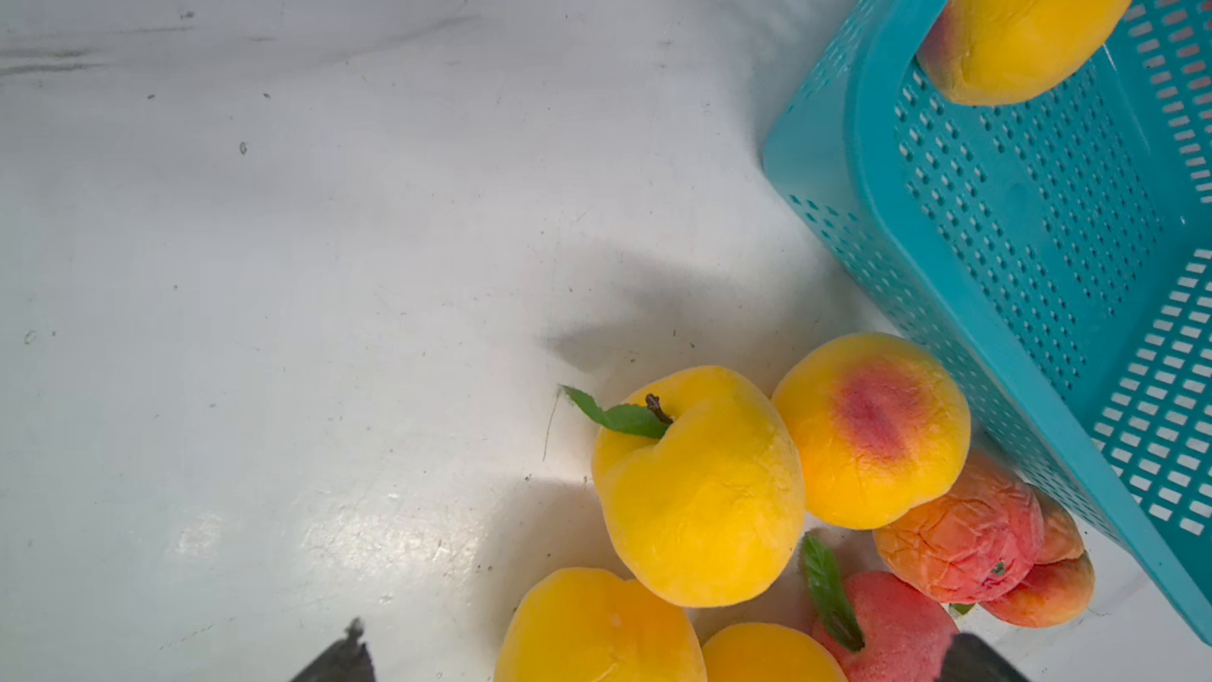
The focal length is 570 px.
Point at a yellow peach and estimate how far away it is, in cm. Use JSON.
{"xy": [698, 492], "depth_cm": 17.3}
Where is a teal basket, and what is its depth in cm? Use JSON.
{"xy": [1149, 248], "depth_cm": 36.1}
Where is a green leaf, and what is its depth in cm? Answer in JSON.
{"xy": [822, 570], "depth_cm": 28.4}
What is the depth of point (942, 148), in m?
0.280
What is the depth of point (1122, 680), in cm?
46.4
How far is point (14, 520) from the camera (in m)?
0.165
